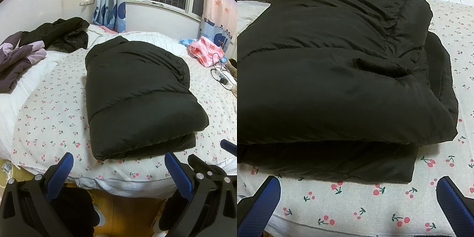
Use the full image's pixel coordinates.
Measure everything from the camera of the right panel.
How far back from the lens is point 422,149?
About 0.194 meters
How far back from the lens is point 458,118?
About 0.220 meters
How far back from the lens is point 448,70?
About 0.225 meters
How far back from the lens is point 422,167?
About 0.180 meters
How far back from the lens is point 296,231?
About 0.148 meters
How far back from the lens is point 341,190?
About 0.170 meters
